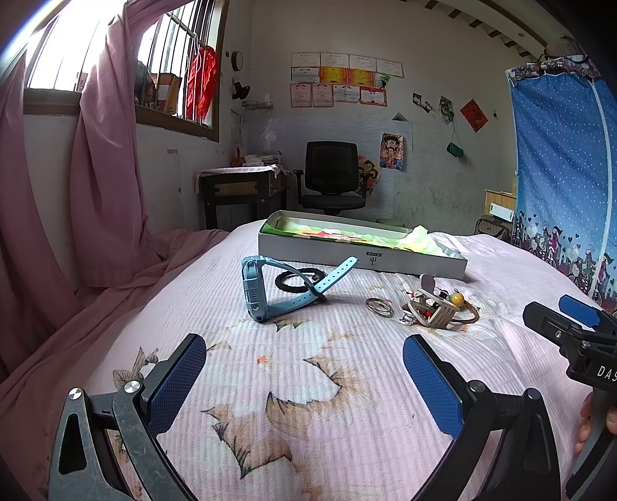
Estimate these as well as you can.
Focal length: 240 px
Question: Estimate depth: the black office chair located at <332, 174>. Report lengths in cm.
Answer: around 192.2 cm

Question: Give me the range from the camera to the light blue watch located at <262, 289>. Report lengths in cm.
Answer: around 19.4 cm

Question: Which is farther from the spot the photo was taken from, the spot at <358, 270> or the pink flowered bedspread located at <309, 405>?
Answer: the spot at <358, 270>

